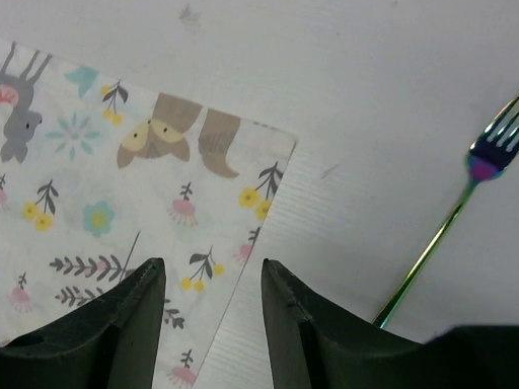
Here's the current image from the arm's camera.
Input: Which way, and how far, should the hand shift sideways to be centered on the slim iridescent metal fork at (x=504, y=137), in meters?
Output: Should be 0.181 metres right.
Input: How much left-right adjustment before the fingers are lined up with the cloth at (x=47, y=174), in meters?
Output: About 0.130 metres left.
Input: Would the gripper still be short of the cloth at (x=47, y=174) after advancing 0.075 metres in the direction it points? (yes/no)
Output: Yes.
